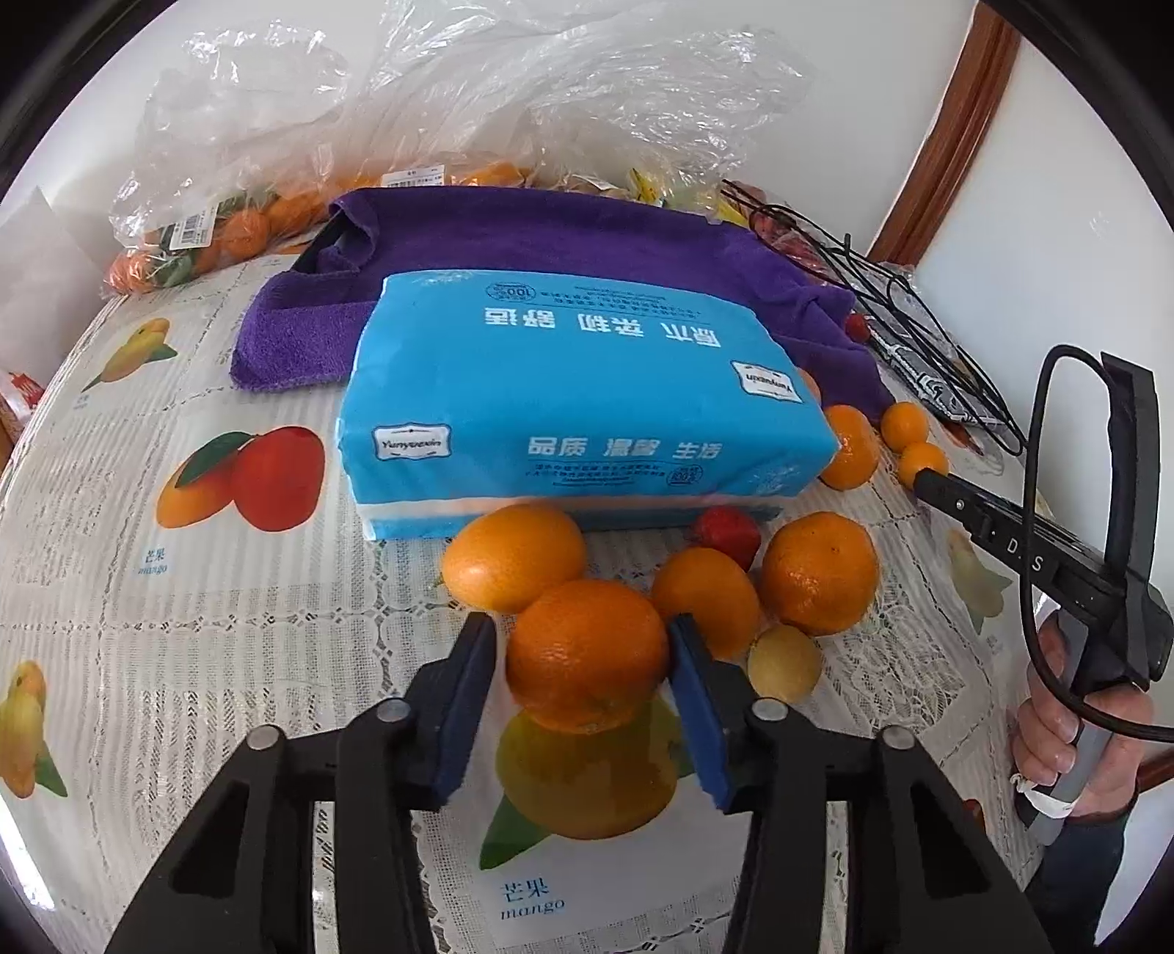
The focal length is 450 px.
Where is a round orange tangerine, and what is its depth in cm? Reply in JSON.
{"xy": [587, 652], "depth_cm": 9.7}
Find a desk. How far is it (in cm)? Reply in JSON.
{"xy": [219, 660], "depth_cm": 10.4}
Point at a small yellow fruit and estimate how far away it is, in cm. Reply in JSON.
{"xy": [784, 663], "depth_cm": 12.4}
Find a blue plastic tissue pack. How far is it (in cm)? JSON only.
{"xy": [579, 410], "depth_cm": 11.2}
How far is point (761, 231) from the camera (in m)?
0.354
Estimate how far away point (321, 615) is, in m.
0.123
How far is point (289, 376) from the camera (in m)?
0.167
